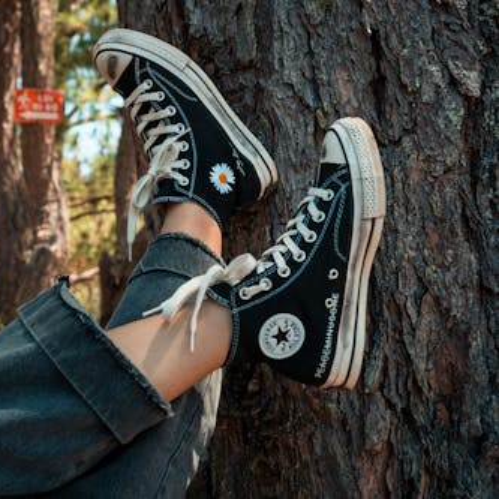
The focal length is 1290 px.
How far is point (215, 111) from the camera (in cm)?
139.5
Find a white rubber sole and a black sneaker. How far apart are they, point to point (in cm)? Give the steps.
White rubber sole: at (358, 248), depth: about 128.0 cm
Black sneaker: at (309, 271), depth: about 129.7 cm
Gap across the image: about 5.3 cm
Depth gap = 129.7 - 128.0 = 1.7 cm
Total distance = sqrt(gap across the image^2 + depth gap^2) = sqrt(5.3^2 + 1.7^2) = 5.6 cm
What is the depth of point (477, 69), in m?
1.28
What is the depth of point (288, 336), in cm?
127.9
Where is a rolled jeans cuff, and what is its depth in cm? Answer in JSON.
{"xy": [93, 364], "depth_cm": 117.7}
